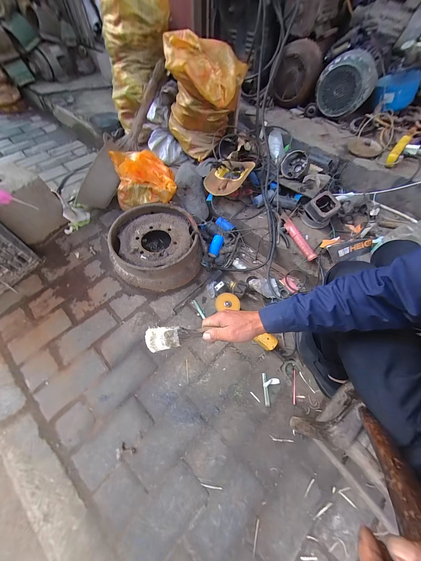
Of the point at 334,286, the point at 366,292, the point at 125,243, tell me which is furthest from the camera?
the point at 125,243

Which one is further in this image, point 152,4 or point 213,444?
point 152,4

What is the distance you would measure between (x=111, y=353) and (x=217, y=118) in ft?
4.031

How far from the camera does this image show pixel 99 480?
0.636 meters

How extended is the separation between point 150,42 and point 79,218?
1.023 meters

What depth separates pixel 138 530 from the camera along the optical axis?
1.929 feet

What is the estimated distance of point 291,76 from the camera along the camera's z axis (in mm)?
1104

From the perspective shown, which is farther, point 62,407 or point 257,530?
point 62,407

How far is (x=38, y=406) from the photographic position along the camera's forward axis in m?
0.725

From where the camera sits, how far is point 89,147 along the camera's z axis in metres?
1.718

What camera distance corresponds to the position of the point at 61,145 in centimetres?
170.8

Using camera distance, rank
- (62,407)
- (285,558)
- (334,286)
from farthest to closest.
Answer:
(62,407)
(285,558)
(334,286)

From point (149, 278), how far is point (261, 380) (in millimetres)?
608

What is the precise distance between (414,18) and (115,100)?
1.620 metres

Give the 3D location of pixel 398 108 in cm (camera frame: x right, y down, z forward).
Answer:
(97.7, -89.7, 104.6)

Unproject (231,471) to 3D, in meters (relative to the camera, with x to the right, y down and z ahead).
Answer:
(0.066, 0.596, 0.655)

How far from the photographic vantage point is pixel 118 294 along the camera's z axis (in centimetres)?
94.3

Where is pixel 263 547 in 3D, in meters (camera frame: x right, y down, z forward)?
(0.147, 0.743, 0.589)

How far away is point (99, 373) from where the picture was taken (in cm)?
77.6

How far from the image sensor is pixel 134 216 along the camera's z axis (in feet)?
3.365

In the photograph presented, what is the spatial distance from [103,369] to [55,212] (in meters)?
0.878

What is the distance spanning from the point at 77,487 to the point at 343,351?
33.77 inches

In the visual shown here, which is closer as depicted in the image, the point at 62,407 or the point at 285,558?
the point at 285,558
